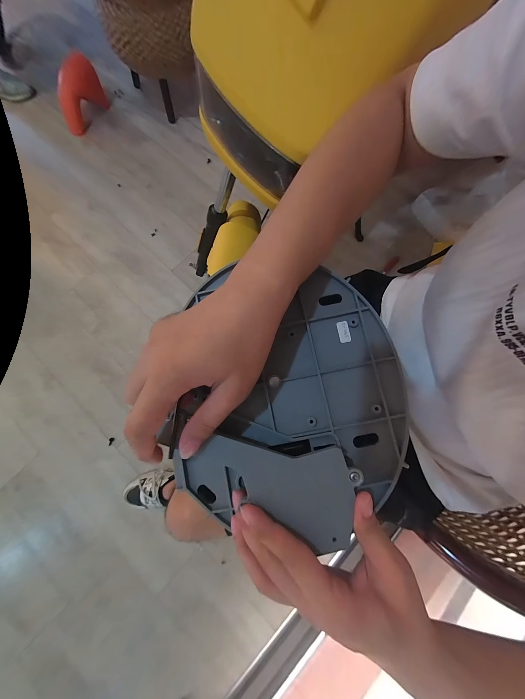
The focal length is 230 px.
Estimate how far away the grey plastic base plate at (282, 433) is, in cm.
20.8
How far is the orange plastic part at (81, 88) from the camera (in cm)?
98.2
